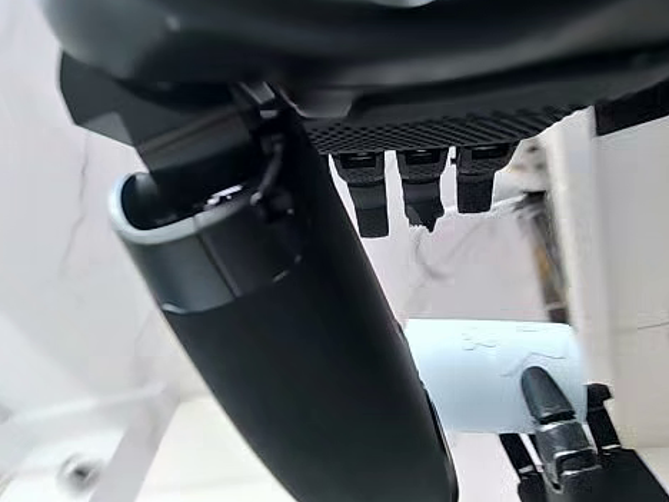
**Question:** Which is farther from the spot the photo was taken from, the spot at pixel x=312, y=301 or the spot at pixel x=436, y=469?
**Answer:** The spot at pixel x=436, y=469.

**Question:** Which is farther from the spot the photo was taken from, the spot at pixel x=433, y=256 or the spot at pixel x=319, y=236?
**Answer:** The spot at pixel x=433, y=256.

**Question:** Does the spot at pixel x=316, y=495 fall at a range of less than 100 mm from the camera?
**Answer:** Yes.

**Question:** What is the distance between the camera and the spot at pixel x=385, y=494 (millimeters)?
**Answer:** 89 mm.

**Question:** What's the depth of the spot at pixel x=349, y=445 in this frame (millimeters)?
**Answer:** 82 mm.

